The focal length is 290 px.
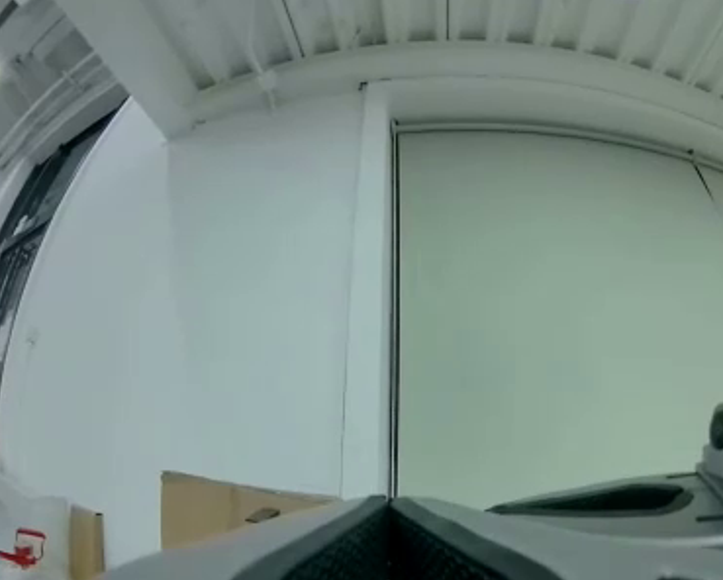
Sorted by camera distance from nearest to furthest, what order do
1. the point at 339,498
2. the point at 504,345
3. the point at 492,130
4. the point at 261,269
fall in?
the point at 339,498 < the point at 504,345 < the point at 261,269 < the point at 492,130

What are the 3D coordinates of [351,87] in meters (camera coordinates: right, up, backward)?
(-0.064, 1.073, -1.473)

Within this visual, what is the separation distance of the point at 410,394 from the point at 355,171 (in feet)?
2.853

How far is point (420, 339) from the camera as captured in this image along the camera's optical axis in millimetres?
987

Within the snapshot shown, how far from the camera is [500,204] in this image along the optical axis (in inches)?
47.26

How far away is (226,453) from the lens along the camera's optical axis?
29.29 inches

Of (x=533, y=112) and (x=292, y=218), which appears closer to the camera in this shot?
(x=292, y=218)

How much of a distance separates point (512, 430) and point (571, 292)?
56.9cm

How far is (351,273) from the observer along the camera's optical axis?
0.909 meters

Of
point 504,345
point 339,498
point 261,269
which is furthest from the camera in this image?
point 261,269

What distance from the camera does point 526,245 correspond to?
108.7 centimetres

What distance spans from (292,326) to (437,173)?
96.8 centimetres

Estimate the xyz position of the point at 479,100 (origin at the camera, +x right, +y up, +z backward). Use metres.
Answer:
(0.574, 1.000, -1.387)

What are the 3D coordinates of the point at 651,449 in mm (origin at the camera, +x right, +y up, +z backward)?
(1009, -499, -641)

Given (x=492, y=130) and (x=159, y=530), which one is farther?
(x=492, y=130)

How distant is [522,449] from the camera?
0.752 m

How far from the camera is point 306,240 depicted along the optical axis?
1.044 meters

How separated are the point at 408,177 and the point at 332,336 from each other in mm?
882

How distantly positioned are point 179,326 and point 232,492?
615mm

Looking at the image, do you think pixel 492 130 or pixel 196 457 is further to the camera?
pixel 492 130

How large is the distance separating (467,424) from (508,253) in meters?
0.671

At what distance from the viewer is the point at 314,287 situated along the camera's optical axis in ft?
3.108

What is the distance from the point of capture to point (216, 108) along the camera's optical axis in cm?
157.8
